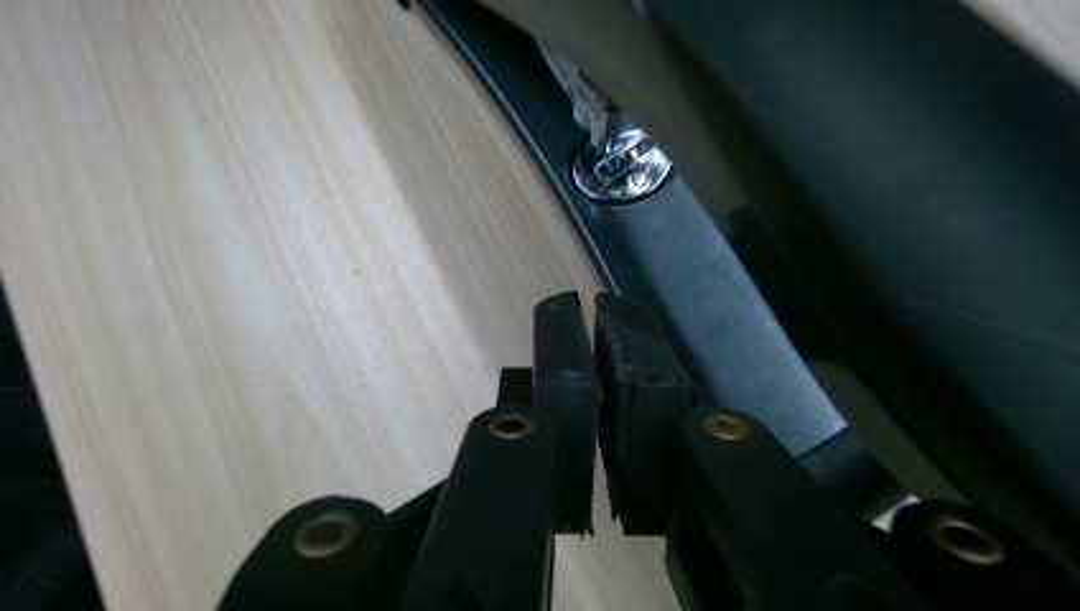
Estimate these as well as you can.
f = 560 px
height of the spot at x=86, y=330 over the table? 0.0 centimetres
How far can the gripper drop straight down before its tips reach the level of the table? 3.8 centimetres
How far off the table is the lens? 15.0 centimetres
